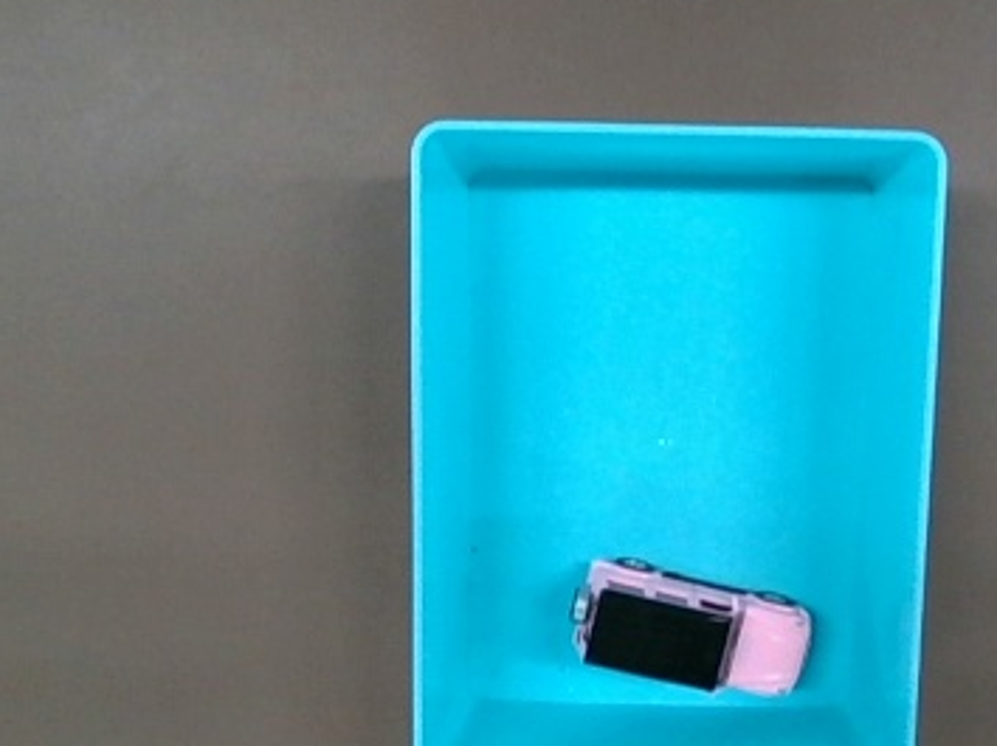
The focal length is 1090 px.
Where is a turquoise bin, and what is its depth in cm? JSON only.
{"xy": [677, 322], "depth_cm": 58.9}
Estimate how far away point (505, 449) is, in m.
0.597
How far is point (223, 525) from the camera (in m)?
0.605
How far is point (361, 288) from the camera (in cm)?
59.1
